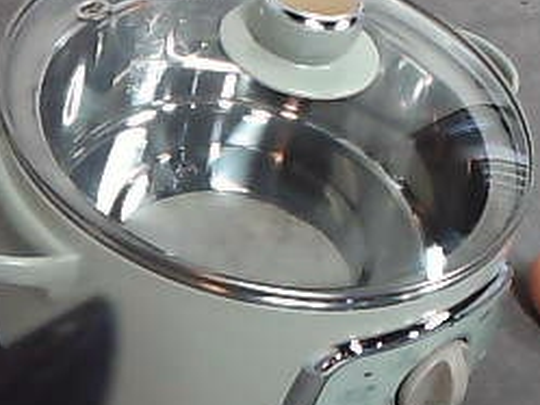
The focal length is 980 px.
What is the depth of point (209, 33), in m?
0.49
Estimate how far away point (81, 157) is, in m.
0.45
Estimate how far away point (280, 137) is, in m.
0.53
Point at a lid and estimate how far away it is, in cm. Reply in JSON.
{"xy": [241, 113], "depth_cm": 52.0}
